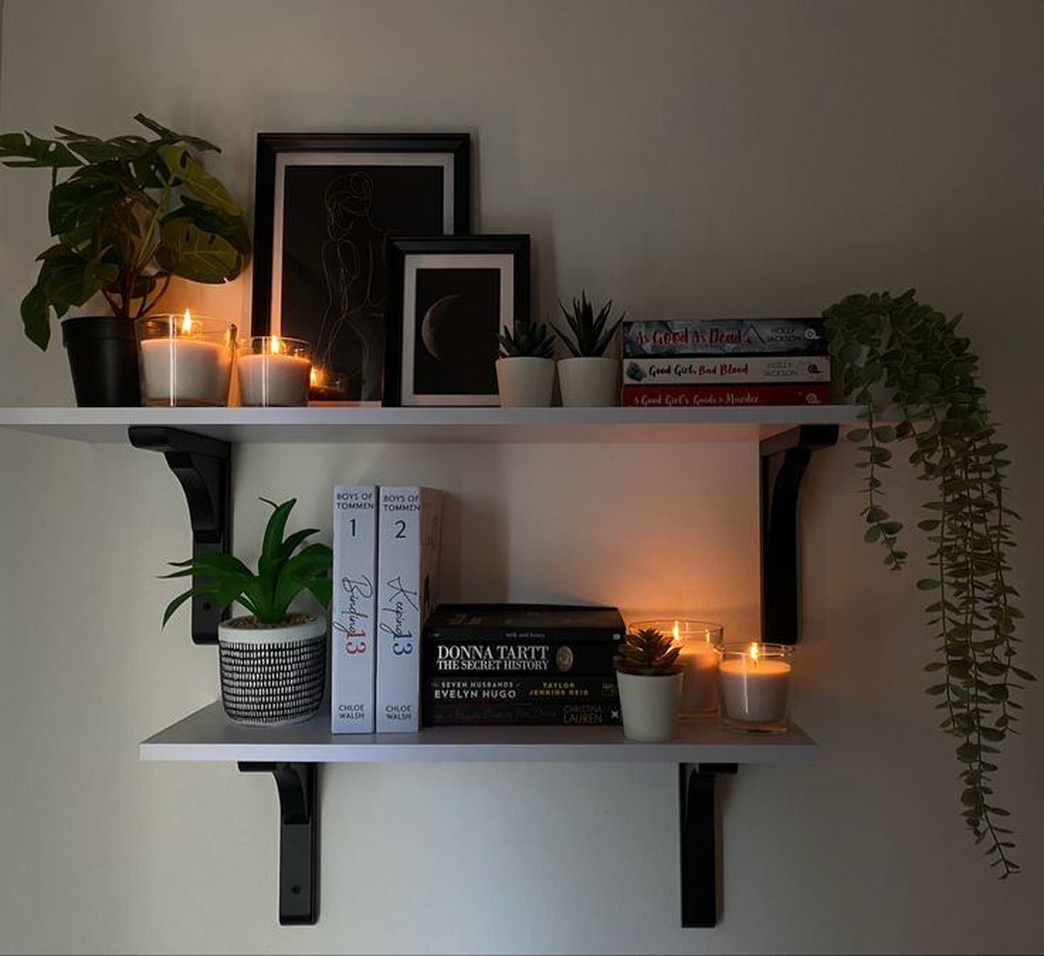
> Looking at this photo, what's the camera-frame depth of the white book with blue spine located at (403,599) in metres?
1.182
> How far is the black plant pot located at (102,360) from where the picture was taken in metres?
1.185
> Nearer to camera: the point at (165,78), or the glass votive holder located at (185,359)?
glass votive holder located at (185,359)
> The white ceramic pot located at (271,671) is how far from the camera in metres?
1.190
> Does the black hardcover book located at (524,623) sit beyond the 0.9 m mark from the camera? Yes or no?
Yes
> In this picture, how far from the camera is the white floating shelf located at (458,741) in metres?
1.158
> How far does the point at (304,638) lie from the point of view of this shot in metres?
1.204
